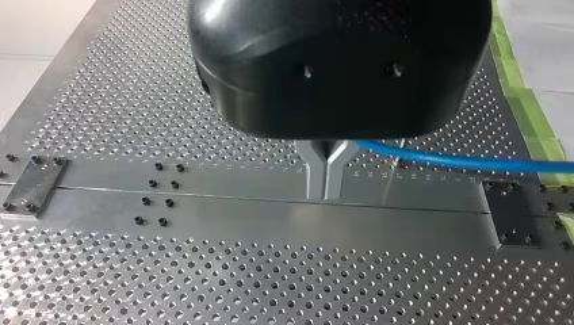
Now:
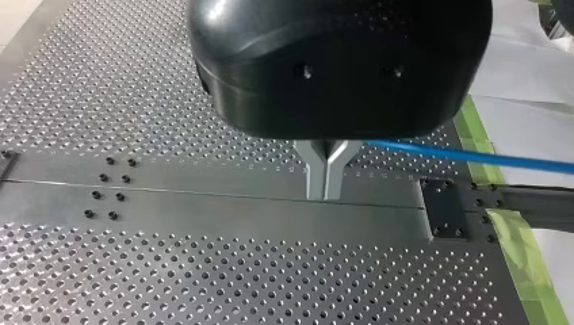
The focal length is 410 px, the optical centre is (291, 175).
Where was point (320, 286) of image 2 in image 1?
[378, 297]
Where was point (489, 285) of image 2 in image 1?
[567, 297]
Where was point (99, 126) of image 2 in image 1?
[147, 132]
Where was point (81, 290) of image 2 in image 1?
[133, 299]
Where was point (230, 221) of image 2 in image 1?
[281, 227]
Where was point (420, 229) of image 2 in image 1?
[485, 236]
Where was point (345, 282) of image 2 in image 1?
[406, 293]
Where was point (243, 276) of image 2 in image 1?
[295, 286]
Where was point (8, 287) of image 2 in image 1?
[62, 295]
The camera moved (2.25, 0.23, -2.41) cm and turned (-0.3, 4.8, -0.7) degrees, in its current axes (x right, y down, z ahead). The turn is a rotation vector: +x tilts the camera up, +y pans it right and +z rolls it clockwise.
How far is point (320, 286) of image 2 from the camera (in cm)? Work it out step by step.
Same point in image 1: (378, 297)
Lens distortion: small
Corrected for the turn = (378, 297) rotated by (0.3, -4.8, 0.7) degrees = (341, 294)
Shift in x = 341 - 320 = 21 px
Pixels from centre = 341 - 291 = 50 px
Depth = (focal length × move right - pixels from centre × move ahead) / shift = (410 × 2.25 - 50 × (-2.41)) / 21 = (922.5 - (-120.5)) / 21 = 1043 / 21 = 49.7 cm
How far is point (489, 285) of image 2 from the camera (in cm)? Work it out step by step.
Same point in image 1: (567, 297)
Lens distortion: small
Corrected for the turn = (567, 297) rotated by (0.3, -4.8, 0.7) degrees = (518, 292)
Shift in x = 518 - 489 = 29 px
Pixels from centre = 518 - 291 = 227 px
Depth = (focal length × move right - pixels from centre × move ahead) / shift = (410 × 2.25 - 227 × (-2.41)) / 29 = (922.5 - (-547.07)) / 29 = 1469.57 / 29 = 50.7 cm
